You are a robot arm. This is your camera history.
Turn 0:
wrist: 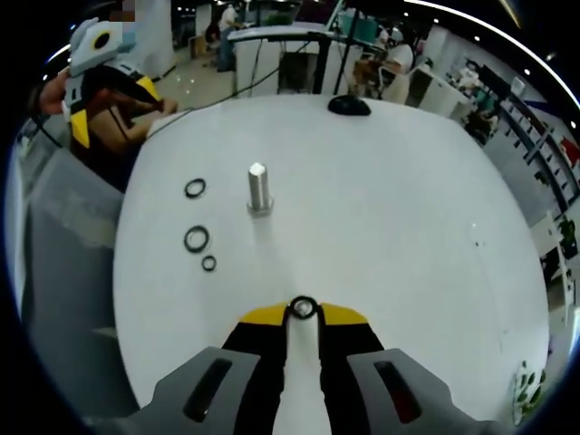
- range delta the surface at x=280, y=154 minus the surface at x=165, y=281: 11.2 cm.
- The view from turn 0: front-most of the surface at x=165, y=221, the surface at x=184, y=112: The surface at x=165, y=221.
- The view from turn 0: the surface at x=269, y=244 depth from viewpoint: 21.2 cm.
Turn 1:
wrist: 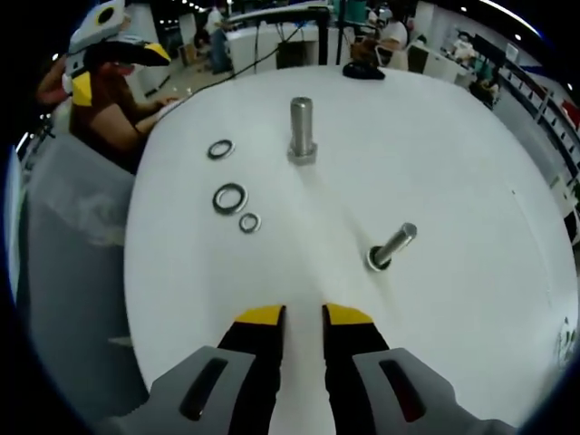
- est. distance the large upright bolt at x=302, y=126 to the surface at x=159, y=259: 18.1 cm.
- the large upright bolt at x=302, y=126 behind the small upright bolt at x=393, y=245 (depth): 5.4 cm.
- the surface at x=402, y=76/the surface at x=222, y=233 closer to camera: The surface at x=222, y=233.
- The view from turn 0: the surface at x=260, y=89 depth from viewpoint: 163.6 cm.
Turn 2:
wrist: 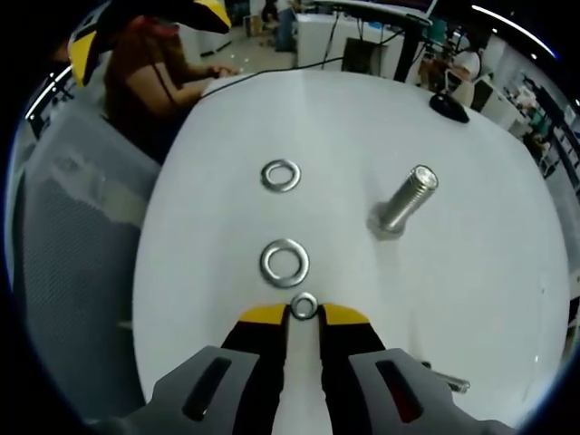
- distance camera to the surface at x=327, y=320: 8.6 cm.
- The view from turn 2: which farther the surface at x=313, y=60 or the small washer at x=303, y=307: The surface at x=313, y=60.
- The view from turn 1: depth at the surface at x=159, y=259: 14.7 cm.
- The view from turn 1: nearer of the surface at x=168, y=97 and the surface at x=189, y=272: The surface at x=189, y=272.
